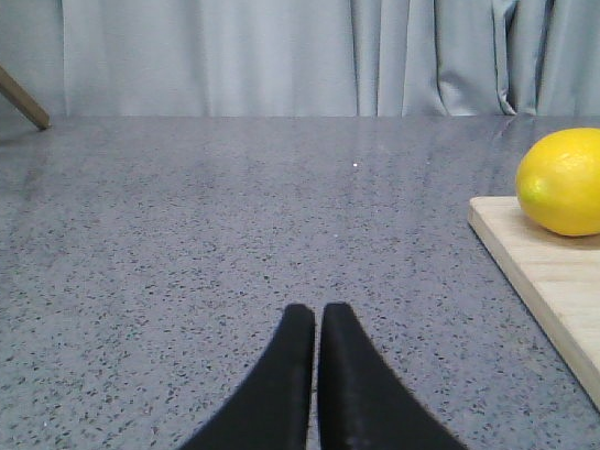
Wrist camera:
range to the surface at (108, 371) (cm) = 25.9
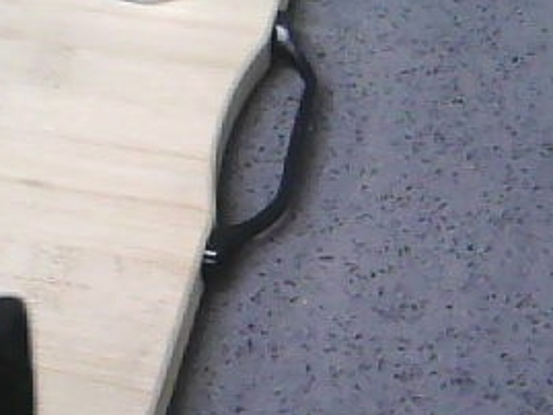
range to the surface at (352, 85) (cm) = 36.6
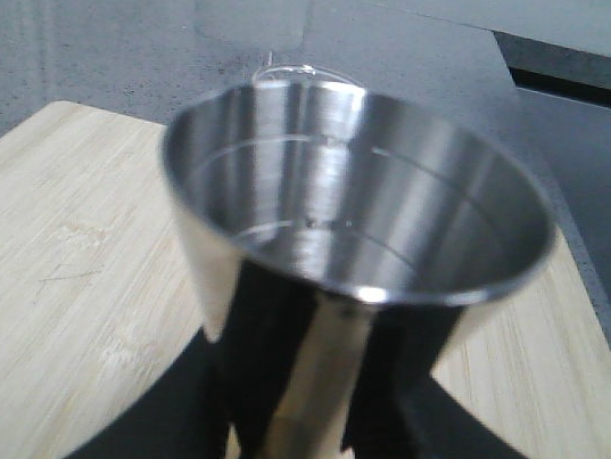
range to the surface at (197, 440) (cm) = 7.0
